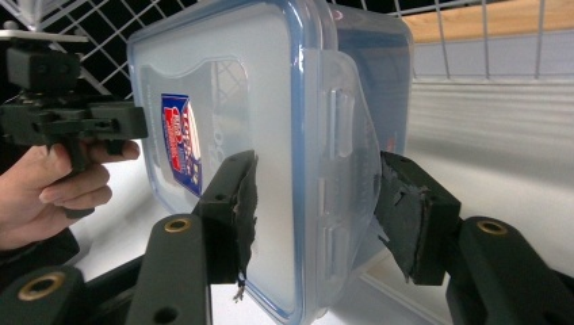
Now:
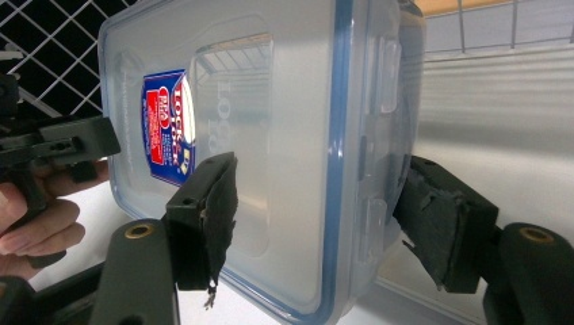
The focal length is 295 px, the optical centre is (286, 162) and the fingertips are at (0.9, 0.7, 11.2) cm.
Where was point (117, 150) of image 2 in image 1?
[144, 135]
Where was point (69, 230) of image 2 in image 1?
[99, 192]
